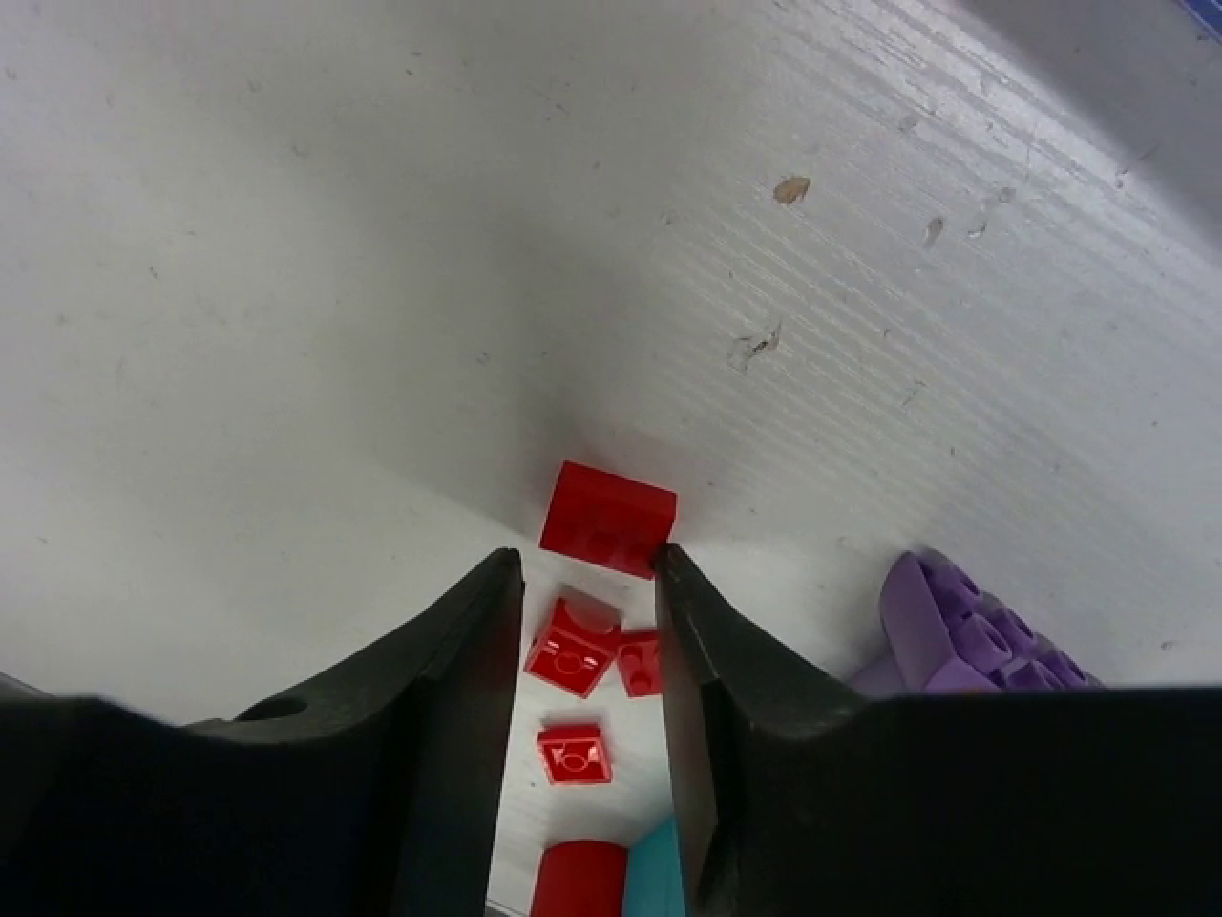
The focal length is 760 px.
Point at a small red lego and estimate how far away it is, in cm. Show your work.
Position in the image: (608, 520)
Edge pixels: (550, 503), (667, 537)
Size in the image = sqrt((667 - 550)^2 + (537 - 503)^2) = 122 px
Actual size: about 2.4 cm
Depth = focal length * actual size / size in the image = 760 * 2.4 / 122 = 15.0 cm
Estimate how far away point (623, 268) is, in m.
0.13
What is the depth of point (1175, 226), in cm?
11.9
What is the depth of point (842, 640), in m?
0.16
